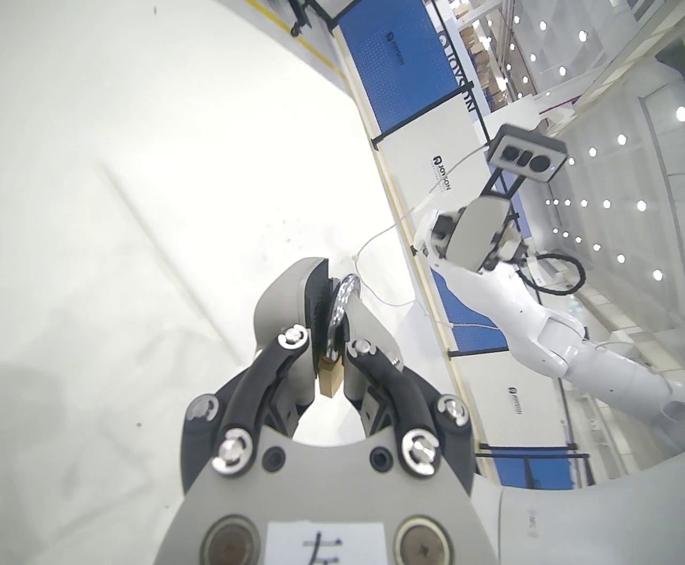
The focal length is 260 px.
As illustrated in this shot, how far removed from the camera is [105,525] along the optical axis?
0.135 metres

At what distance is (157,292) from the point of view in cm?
18.9

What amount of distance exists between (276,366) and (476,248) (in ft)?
0.762

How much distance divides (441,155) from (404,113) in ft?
2.073

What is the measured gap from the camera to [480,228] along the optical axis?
0.779ft

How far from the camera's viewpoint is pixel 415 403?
72 mm

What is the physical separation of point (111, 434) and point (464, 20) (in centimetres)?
660.2

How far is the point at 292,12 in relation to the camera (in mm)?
2148

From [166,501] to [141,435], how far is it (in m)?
0.051

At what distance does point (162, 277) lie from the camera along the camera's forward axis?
194mm

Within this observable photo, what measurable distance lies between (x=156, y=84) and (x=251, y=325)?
237 mm

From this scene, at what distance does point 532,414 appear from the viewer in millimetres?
3119

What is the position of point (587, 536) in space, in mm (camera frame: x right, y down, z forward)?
(313, 313, 263)

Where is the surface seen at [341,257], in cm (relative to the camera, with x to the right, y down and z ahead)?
(1.4, -4.3, 43.5)

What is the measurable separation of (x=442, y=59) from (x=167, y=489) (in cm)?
351.0

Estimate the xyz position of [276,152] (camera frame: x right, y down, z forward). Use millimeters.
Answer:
(-76, -177, 344)

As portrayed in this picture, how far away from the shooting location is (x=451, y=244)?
25.5 cm

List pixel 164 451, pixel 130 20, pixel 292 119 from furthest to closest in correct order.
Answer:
pixel 292 119, pixel 130 20, pixel 164 451

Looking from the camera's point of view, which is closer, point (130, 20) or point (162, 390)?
point (162, 390)

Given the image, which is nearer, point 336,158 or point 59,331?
point 59,331

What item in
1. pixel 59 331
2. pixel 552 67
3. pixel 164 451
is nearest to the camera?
pixel 59 331

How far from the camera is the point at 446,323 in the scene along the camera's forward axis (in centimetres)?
334.0

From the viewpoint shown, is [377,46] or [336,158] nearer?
[336,158]
